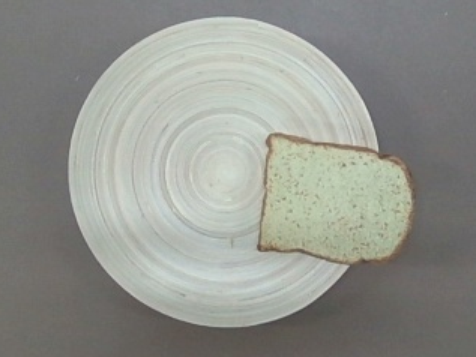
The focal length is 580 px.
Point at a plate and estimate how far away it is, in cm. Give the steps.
Position in the image: (182, 168)
Endpoints: (180, 320), (253, 20)
Span in pixels = √((253 - 180)² + (320 - 20)²) = 309 px
Real span ≈ 29.9 cm
Depth = focal length · real span / span in pixels = 580 · 29.9 / 309 = 56.1 cm
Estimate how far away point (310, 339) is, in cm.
60.6
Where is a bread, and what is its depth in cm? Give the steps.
Position in the image: (337, 201)
Endpoints: (265, 191), (412, 214)
Span in pixels = √((412 - 265)² + (214 - 191)²) = 149 px
Real span ≈ 13.8 cm
Depth = focal length · real span / span in pixels = 580 · 13.8 / 149 = 53.7 cm
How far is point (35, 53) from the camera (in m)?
0.583
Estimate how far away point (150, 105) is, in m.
0.567
